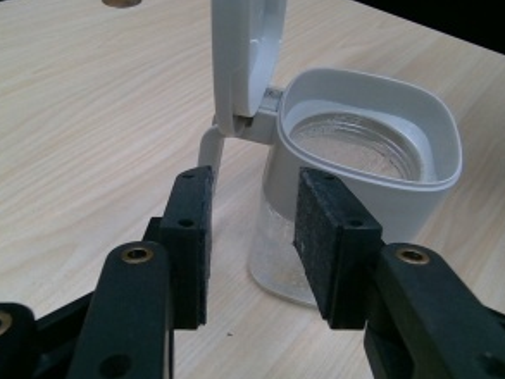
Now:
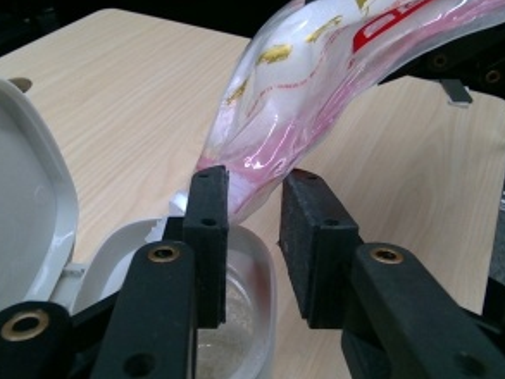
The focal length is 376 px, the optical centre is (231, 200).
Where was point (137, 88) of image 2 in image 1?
hidden
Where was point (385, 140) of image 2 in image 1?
[481, 103]
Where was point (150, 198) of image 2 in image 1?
hidden
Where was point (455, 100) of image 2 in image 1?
out of view
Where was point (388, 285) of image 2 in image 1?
on the gripper
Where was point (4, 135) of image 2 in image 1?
out of view
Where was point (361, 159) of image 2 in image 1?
[458, 114]
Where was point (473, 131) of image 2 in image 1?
out of view
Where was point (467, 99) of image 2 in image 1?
out of view
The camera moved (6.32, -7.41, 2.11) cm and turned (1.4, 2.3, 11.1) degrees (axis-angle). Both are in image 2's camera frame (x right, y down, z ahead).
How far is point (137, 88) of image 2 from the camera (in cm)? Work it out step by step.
Match in image 1: hidden, so can't triangulate
Depth by eye ≈ 43.6 cm
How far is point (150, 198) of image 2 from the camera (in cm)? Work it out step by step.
Match in image 1: hidden, so can't triangulate
Depth by eye ≈ 31.3 cm
